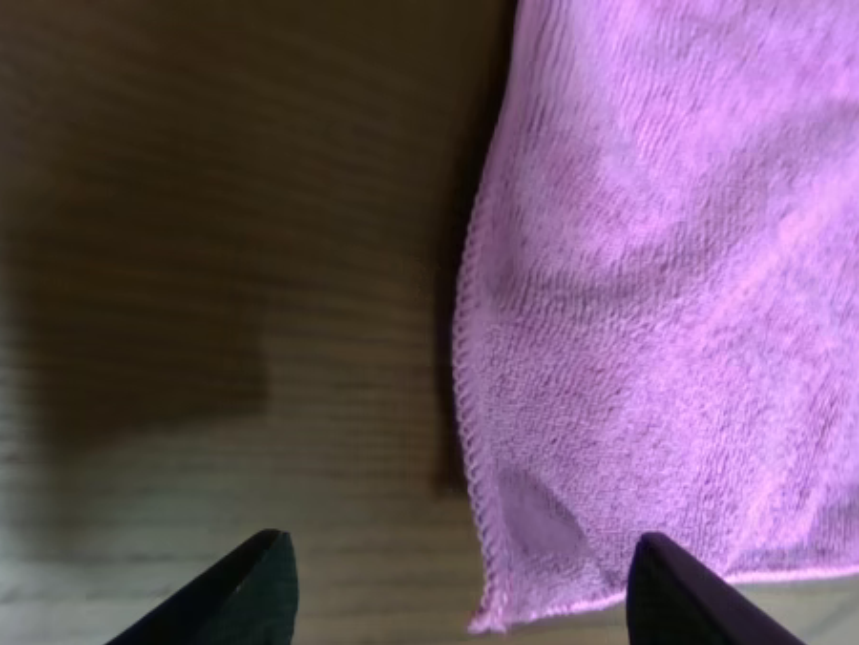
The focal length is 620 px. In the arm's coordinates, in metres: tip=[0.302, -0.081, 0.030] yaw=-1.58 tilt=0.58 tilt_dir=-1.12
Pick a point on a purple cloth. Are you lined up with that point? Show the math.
Purple cloth: at (760, 334)
Spot straight below the gripper: (353, 469)
Gap right in the image: about 0.130 m
Gap up in the image: about 0.017 m
Image right, in the arm's axes = (cos(yaw), sin(yaw)) = (cos(-1.58), sin(-1.58)) = (-0.009, -1.000)
Image up, in the arm's axes = (-sin(yaw), cos(yaw)) = (1.000, -0.009)
Move = gap right * image right + gap up * image up = 0.130 * (-0.009, -1.000) + 0.017 * (1.000, -0.009) = (0.016, -0.130) m
Target = tip + move = (0.302, -0.081) + (0.016, -0.130) = (0.318, -0.211) m
Length of the move = sqrt(0.016^2 + (-0.130)^2) = 0.131 m
Lined up (within 0.02 m)? 0.131 >= 0.02, so no
